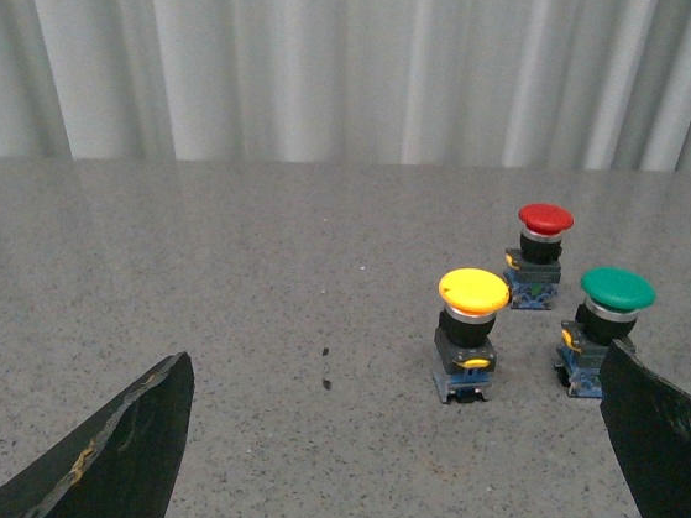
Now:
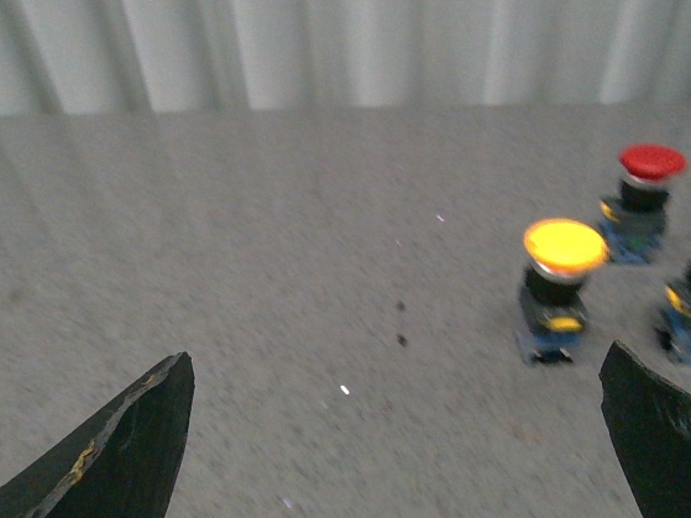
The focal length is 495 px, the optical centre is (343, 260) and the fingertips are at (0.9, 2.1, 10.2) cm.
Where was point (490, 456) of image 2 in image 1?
[412, 493]
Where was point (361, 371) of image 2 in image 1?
[287, 416]
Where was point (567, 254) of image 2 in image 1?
[476, 298]
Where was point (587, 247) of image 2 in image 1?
[494, 292]
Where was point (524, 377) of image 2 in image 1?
[442, 416]
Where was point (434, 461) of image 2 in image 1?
[359, 501]
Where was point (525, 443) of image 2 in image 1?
[444, 478]
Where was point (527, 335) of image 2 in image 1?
[443, 376]
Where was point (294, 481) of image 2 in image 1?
out of view
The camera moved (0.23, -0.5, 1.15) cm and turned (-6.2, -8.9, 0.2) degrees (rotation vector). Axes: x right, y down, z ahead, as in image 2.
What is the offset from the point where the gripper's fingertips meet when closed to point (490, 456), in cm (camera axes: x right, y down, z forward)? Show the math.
In image 1: (412, 493)
Lens distortion: small
Without the rotation = (412, 493) rotated by (6.2, 8.9, -0.2) degrees = (489, 437)
Parallax in y = 437 - 456 = -19 px
Pixels from centre = 437 - 260 = 177 px
Depth = (focal length * move down - pixels from centre * move ahead) / parallax = (495 * (-0.5) - 177 * 1.15) / (-19) = (-247.5 - 203.55) / (-19) = -451.05 / (-19) = 23.7 cm
Right of the camera = (x - centre x) * depth / focal length = (490 - 343) * 23.7 / 495 = 7.0 cm
Down from the camera = (y - centre y) * depth / focal length = (456 - 260) * 23.7 / 495 = 9.4 cm
From the fingertips = (right, down, depth) - fingertips = (7.0, 9.4, 23.7) - (0.9, 2.1, 10.2) = (6.1, 7.3, 13.5) cm
If I closed now, would that point be between the fingertips? no
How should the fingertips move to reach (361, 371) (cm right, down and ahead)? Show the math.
In image 1: (287, 416)
Lens distortion: small
Without the rotation = (287, 416) rotated by (6.2, 8.9, -0.2) degrees = (365, 358)
Parallax in y = 358 - 371 = -13 px
Pixels from centre = 358 - 260 = 98 px
Depth = (focal length * move down - pixels from centre * move ahead) / parallax = (495 * (-0.5) - 98 * 1.15) / (-13) = (-247.5 - 112.7) / (-13) = -360.2 / (-13) = 27.7 cm
Right of the camera = (x - centre x) * depth / focal length = (361 - 343) * 27.7 / 495 = 1.0 cm
Down from the camera = (y - centre y) * depth / focal length = (371 - 260) * 27.7 / 495 = 6.2 cm
From the fingertips = (right, down, depth) - fingertips = (1.0, 6.2, 27.7) - (0.9, 2.1, 10.2) = (0.1, 4.1, 17.5) cm
If I closed now, would that point be between the fingertips? no
